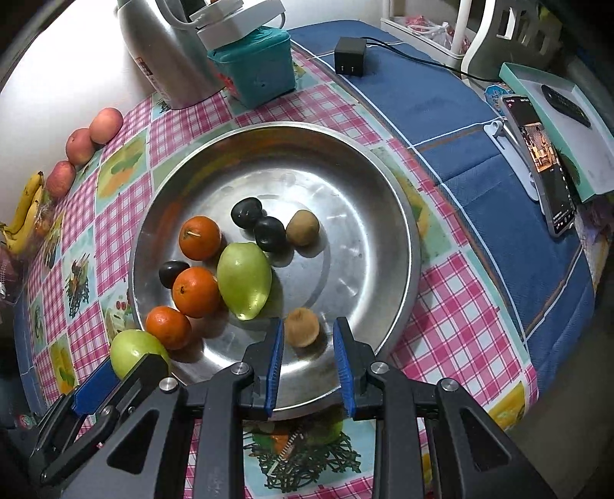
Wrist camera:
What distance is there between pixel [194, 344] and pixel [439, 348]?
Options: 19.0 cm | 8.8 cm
19.0 cm

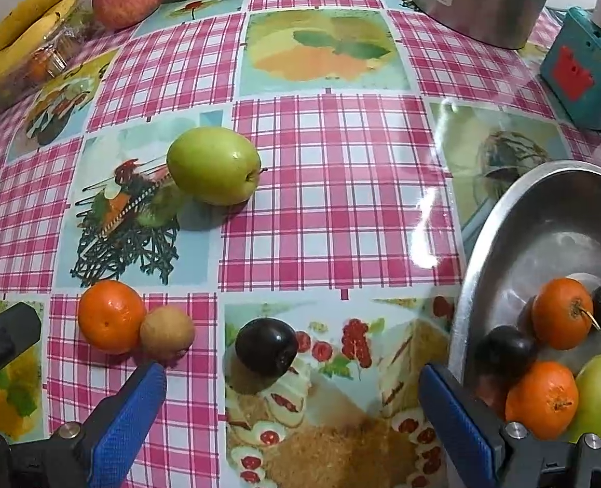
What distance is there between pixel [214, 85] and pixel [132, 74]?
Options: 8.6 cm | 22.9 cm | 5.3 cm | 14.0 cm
8.6 cm

